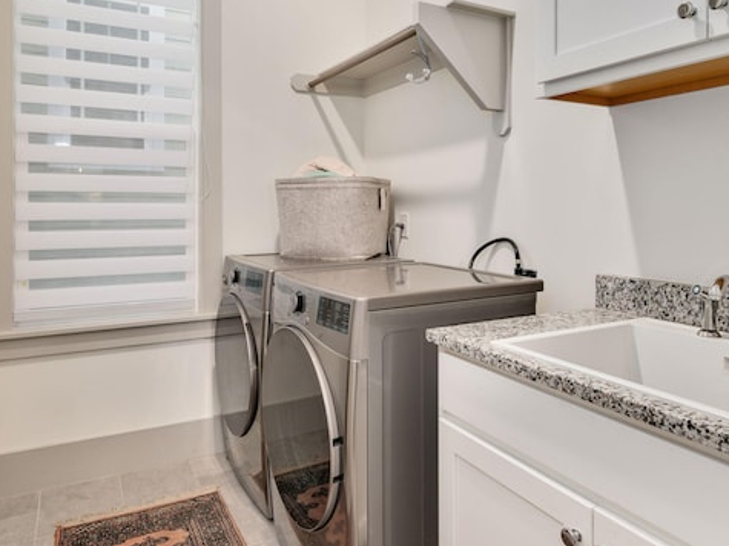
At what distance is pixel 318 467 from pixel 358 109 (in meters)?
1.94

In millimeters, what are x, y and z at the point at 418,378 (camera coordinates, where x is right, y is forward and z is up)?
(142, 1424, -276)

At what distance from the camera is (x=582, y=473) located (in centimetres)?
89

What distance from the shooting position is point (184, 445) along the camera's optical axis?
99.3 inches

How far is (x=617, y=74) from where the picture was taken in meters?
1.11

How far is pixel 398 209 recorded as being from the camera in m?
2.51

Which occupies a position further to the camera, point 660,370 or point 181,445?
point 181,445

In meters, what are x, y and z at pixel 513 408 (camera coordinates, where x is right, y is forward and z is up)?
(0.28, 1.03, -0.26)

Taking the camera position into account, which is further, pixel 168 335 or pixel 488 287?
pixel 168 335

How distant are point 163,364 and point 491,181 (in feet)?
5.44

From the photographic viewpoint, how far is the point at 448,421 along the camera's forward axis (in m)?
1.22

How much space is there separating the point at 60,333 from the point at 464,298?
172cm

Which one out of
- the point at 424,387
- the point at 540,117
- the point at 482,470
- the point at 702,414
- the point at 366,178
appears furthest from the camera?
the point at 366,178

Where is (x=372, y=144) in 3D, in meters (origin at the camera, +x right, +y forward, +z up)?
(0.04, 2.77, 0.67)

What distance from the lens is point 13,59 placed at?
212cm

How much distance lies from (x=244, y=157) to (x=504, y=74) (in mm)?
1297

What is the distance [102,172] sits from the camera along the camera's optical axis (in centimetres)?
232

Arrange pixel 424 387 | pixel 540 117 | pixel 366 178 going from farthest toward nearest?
pixel 366 178 → pixel 540 117 → pixel 424 387

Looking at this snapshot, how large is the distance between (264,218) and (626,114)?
5.58 ft

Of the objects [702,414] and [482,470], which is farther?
[482,470]

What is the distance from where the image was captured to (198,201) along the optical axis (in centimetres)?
248

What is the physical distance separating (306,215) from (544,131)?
3.29ft

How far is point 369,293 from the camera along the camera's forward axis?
1.40 m
